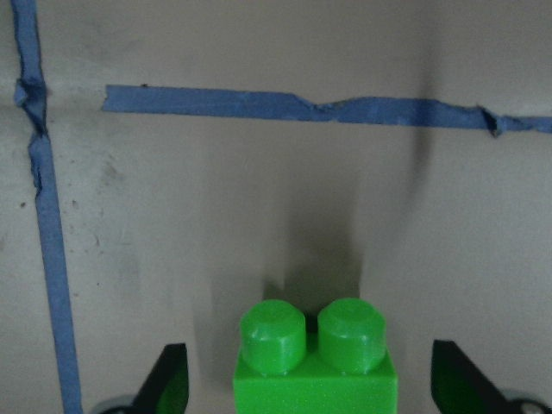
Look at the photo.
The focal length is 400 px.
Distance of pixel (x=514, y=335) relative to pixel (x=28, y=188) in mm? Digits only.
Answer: 220
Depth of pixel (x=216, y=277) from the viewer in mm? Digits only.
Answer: 176
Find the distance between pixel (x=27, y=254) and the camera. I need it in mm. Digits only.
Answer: 178
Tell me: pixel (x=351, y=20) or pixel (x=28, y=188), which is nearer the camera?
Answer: pixel (x=351, y=20)
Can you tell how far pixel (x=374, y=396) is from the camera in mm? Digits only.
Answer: 151
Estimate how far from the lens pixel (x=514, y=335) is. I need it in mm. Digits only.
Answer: 177
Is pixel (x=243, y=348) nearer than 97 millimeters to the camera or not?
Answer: no
